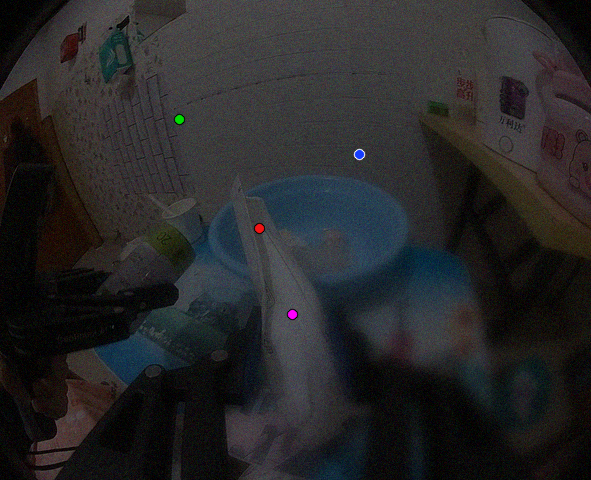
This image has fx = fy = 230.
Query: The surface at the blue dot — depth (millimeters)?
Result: 639
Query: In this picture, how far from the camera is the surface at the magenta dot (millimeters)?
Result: 111
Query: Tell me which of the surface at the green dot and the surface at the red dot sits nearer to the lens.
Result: surface at the red dot
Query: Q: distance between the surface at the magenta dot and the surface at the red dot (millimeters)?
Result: 66
